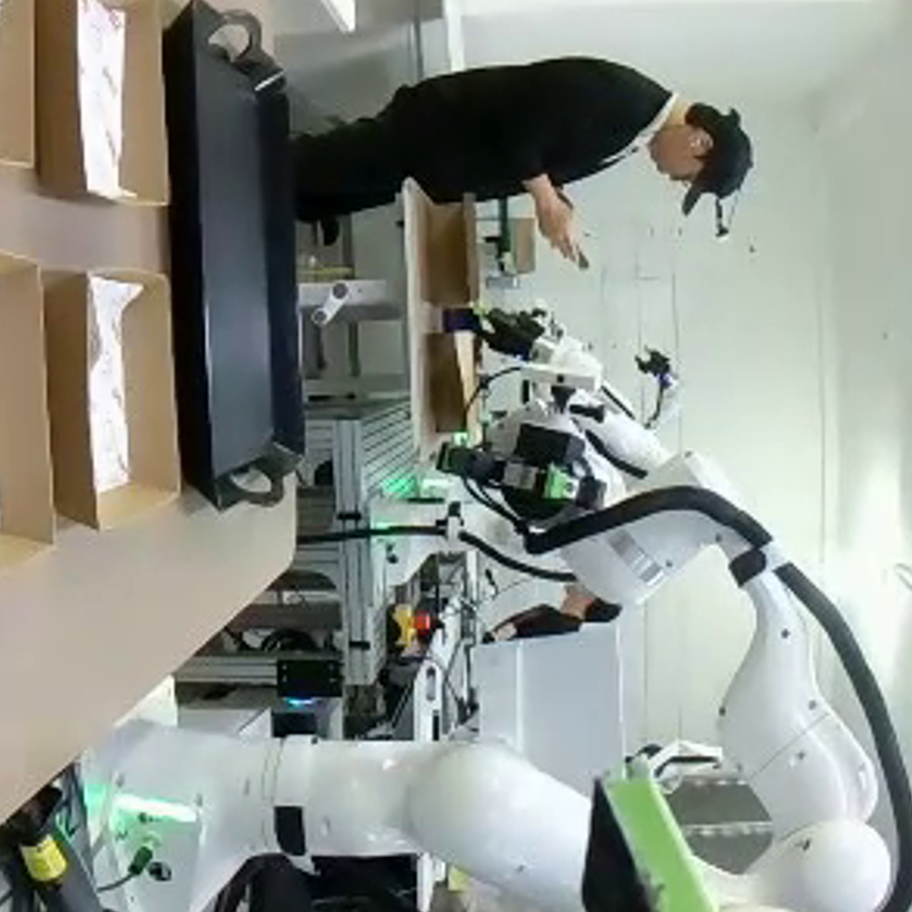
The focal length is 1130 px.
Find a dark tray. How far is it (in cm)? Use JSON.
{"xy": [244, 431], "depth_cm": 95.8}
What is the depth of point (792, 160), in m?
4.393
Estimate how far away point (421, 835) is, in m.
0.956
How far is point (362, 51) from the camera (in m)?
4.350
